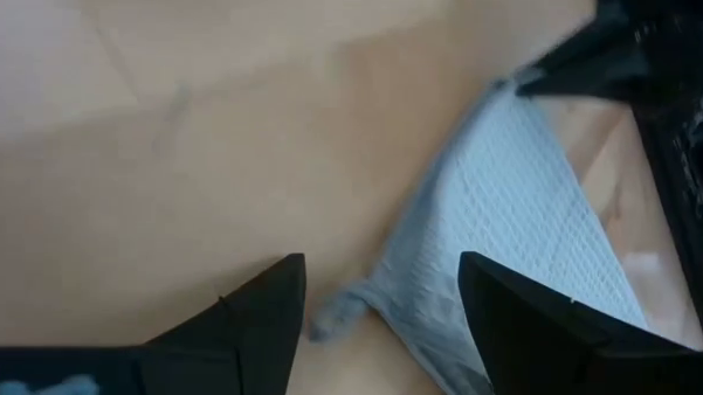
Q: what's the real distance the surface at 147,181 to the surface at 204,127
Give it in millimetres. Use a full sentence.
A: The straight-line distance between the surface at 147,181 and the surface at 204,127 is 21 mm.
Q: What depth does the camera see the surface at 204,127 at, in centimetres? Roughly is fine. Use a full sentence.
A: Relative to the camera, the surface at 204,127 sits at a depth of 10 cm.
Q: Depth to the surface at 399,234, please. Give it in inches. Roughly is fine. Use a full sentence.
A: The camera is separated from the surface at 399,234 by 6 in.
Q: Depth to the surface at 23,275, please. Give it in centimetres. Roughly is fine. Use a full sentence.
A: The surface at 23,275 sits 7 cm from the camera.
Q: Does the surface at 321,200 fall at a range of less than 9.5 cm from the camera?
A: No
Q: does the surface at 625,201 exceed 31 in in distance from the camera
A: No
